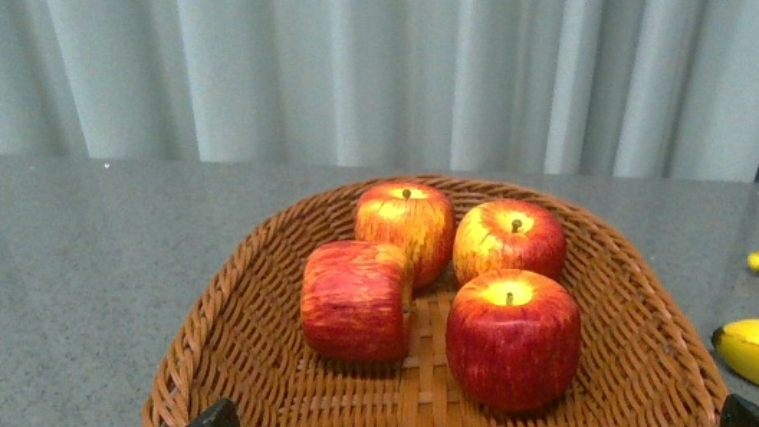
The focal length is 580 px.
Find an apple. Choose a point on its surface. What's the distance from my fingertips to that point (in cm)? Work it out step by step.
Where the fingertips would meet: pixel (468, 405), depth: about 10.2 cm
Apple: pixel (512, 341), depth: about 26.0 cm
Ahead = object depth - fingertip depth = 26.0 - 10.2 = 15.8 cm
Right of the fingertips: about 3.4 cm
Down from the fingertips: about 0.5 cm
Distance = sqrt(ahead^2 + right^2 + down^2) = sqrt(15.8^2 + 3.4^2 + 0.5^2) = 16.2 cm
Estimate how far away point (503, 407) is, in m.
0.281
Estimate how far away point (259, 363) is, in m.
0.303
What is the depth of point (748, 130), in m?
0.627
